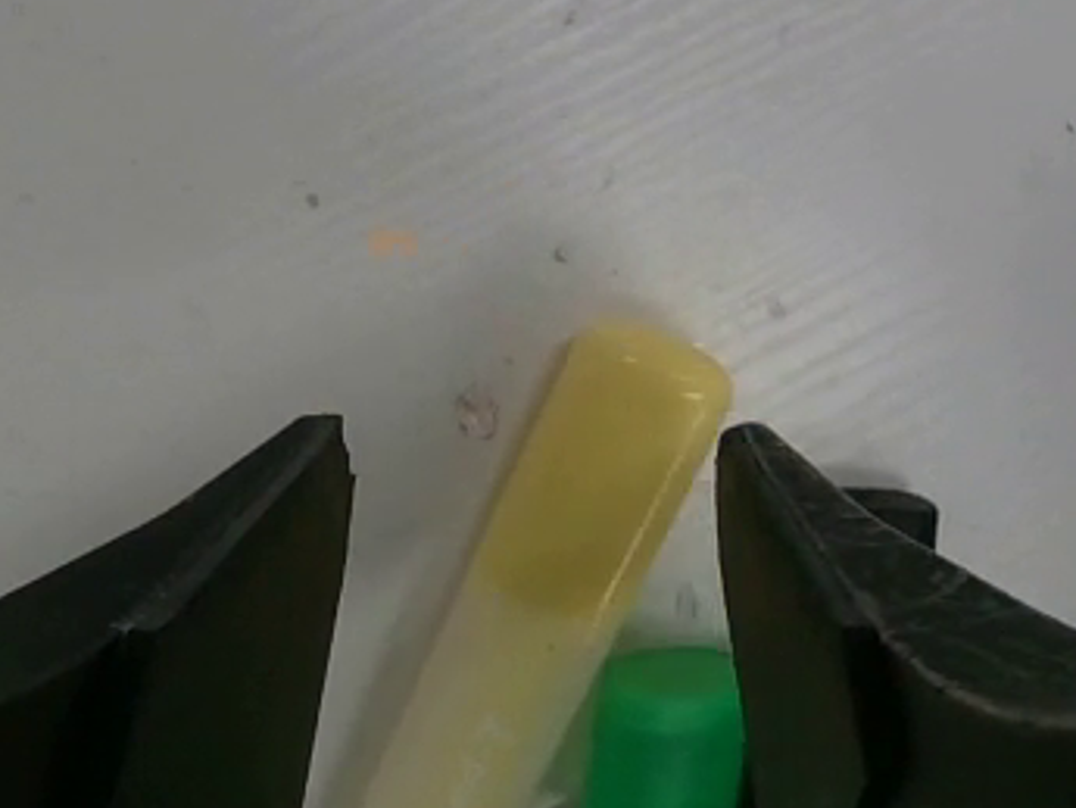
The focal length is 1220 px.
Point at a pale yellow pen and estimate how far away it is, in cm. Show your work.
Pixel: (544, 622)
Edges: (454, 608), (591, 676)
Apparent size = √((591 − 454)² + (676 − 608)²) = 153 px
Physical size ≈ 2.3 cm
Distance from the camera = focal length × physical size ÷ apparent size = 1220 × 2.3 ÷ 153 = 18.3 cm
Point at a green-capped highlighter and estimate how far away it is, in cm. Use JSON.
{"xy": [659, 769], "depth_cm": 18.1}
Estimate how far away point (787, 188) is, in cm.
17.9
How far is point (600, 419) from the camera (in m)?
0.174
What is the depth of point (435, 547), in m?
0.184
